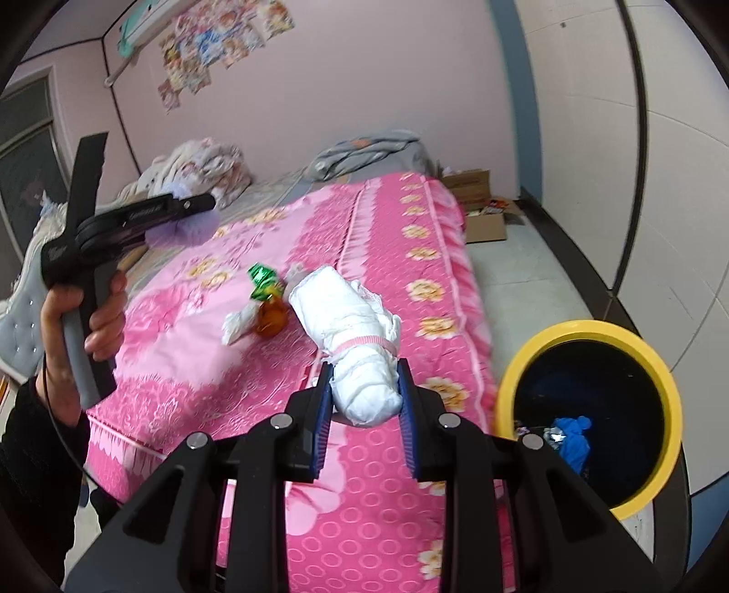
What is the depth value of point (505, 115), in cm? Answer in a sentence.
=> From the lens, point (505, 115) is about 129.0 cm away.
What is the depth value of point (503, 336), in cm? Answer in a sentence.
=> From the lens, point (503, 336) is about 96.7 cm away.
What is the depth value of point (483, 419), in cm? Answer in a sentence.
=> From the lens, point (483, 419) is about 24.2 cm away.
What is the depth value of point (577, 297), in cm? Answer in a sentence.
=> From the lens, point (577, 297) is about 98.1 cm away.
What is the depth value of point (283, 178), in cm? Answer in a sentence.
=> From the lens, point (283, 178) is about 161.5 cm away.
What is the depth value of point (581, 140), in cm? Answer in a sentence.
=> From the lens, point (581, 140) is about 69.1 cm away.
